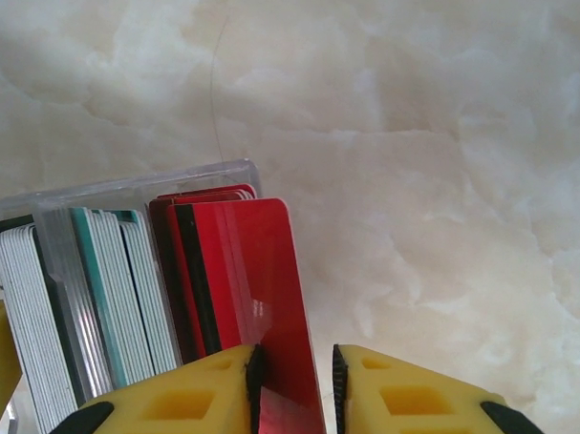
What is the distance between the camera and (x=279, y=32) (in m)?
0.15

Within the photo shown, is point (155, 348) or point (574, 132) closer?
point (155, 348)

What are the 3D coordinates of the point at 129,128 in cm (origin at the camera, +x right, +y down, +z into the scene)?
(-6.6, -3.7, 15.6)

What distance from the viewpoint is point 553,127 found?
0.16 meters

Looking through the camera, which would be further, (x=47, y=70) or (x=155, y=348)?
(x=47, y=70)

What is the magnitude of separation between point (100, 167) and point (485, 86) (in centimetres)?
16.4

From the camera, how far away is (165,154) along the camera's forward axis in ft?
0.52

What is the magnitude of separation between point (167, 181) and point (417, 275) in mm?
115

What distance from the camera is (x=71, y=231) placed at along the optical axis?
0.10 m

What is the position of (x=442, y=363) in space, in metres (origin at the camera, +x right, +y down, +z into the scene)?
(0.071, 0.068, 0.171)

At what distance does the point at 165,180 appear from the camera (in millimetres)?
159

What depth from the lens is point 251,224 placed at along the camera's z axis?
8.4cm

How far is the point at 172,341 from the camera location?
10.2 centimetres

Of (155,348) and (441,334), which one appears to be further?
(441,334)

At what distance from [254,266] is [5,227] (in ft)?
0.25

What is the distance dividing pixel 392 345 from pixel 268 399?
95 millimetres

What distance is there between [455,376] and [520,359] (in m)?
0.03

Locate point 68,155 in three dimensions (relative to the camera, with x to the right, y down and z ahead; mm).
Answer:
(-93, -26, 158)

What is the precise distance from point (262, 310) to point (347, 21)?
12.3 centimetres

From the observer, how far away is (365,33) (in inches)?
5.97

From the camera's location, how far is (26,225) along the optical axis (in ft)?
0.35
